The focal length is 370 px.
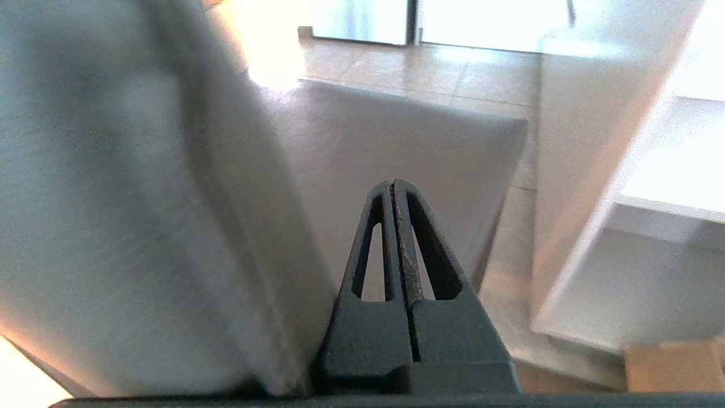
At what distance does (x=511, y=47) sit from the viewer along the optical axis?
2.083 meters

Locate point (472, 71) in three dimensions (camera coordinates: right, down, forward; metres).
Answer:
(0.556, -0.701, 1.909)

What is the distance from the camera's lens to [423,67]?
196.9 centimetres

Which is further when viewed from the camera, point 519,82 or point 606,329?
point 519,82

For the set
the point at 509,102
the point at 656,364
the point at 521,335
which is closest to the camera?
the point at 656,364

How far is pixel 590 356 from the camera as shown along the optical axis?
0.772 meters

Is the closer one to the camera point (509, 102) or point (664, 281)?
point (664, 281)

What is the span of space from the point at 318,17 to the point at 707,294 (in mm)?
2346

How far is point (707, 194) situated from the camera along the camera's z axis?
457mm

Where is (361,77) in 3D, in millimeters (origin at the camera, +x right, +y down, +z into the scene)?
(-27, -667, 1909)

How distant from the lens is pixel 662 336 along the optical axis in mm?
690

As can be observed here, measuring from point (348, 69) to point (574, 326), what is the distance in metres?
1.691

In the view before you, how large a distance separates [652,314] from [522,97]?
122.7 cm

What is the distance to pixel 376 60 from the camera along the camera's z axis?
2056 mm

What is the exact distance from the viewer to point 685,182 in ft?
1.564

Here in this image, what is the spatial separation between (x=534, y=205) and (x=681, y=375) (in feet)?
1.968

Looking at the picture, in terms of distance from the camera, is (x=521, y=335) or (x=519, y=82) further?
(x=519, y=82)

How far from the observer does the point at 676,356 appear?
646mm

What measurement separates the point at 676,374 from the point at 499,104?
1293mm

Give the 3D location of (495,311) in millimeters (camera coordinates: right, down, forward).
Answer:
(304, 253, 857)

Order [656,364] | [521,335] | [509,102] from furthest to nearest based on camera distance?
[509,102], [521,335], [656,364]

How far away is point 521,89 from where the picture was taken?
175.7 cm

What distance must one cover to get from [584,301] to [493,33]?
70.13 inches
